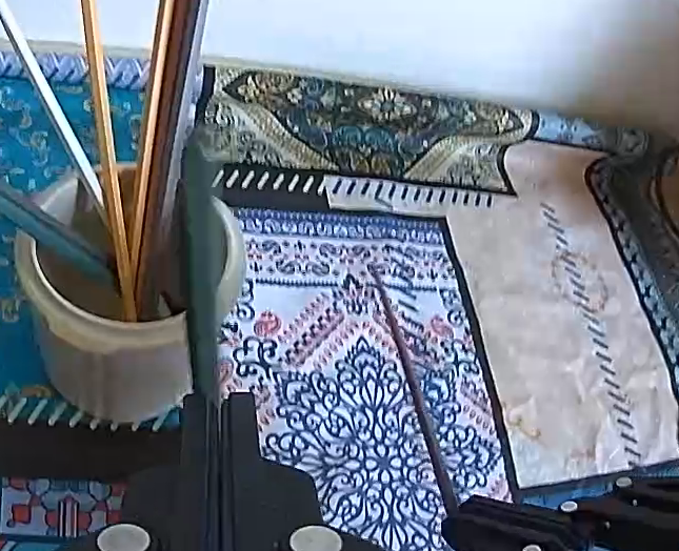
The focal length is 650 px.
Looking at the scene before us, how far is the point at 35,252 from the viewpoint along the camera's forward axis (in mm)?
229

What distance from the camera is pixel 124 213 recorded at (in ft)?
0.872

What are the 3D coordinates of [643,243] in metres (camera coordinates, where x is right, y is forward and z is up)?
(0.266, 0.517, 0.025)

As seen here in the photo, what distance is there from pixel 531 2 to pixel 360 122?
153 millimetres

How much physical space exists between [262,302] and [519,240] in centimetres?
20.7

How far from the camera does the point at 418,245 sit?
1.396 feet

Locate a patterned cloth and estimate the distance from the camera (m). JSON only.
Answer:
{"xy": [433, 246], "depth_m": 0.431}

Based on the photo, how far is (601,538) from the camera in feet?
0.751

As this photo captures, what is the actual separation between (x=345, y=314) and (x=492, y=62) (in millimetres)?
219

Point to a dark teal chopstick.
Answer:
(199, 246)

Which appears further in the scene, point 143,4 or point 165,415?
point 143,4

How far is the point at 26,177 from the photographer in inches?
14.02

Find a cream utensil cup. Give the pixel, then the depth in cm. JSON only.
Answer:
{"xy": [117, 352], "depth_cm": 22.2}

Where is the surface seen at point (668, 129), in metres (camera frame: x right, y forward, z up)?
(0.305, 0.526, 0.126)

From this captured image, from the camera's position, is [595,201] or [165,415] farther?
[595,201]

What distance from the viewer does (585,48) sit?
44.5cm

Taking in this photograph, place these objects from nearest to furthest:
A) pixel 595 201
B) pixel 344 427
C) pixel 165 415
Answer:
1. pixel 165 415
2. pixel 344 427
3. pixel 595 201

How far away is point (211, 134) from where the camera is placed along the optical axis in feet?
1.394

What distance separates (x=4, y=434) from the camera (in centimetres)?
26.9

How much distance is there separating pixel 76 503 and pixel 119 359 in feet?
0.278
